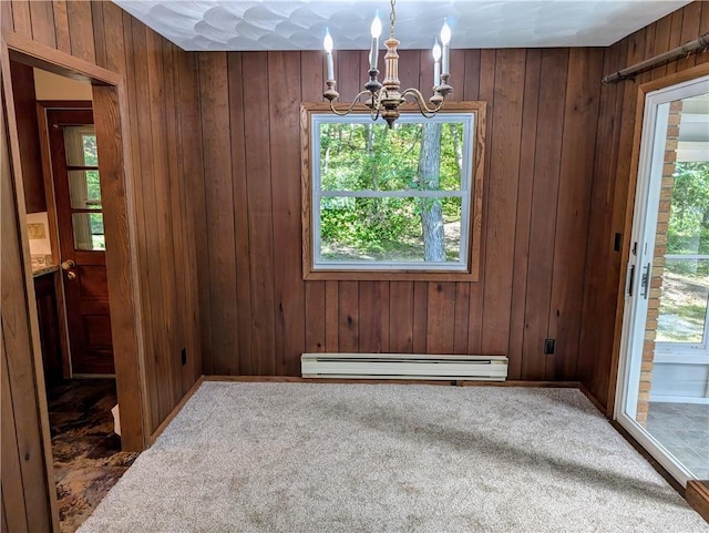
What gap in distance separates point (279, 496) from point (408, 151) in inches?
98.4

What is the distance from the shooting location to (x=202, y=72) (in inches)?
132

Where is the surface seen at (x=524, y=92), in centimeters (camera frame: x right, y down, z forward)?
(123, -126, 330)

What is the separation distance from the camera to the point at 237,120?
3410 mm

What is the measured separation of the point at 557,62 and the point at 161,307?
3.21 meters

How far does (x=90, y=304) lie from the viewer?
3.71 meters

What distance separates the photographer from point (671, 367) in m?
3.56

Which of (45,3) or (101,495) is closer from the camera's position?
(45,3)

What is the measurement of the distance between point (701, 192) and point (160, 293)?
3633 mm

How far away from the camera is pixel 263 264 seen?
3.58 metres

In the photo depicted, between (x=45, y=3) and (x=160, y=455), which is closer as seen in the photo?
(x=45, y=3)

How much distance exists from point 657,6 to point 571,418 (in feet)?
8.23

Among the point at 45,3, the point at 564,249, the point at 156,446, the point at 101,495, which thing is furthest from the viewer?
the point at 564,249

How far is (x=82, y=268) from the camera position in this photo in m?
3.64

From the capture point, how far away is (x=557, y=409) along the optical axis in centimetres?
324

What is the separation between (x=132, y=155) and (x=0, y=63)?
0.95 m

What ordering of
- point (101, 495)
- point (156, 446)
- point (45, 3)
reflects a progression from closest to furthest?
point (45, 3) < point (101, 495) < point (156, 446)

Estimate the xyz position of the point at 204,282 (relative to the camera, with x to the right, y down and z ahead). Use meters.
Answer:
(-1.18, 0.12, 3.60)

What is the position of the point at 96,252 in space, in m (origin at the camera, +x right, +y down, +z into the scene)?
(-2.05, -0.11, 3.63)

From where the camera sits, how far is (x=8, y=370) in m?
1.71

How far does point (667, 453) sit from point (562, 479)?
0.64 m

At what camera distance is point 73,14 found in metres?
2.06

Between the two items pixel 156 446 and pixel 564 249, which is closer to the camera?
pixel 156 446
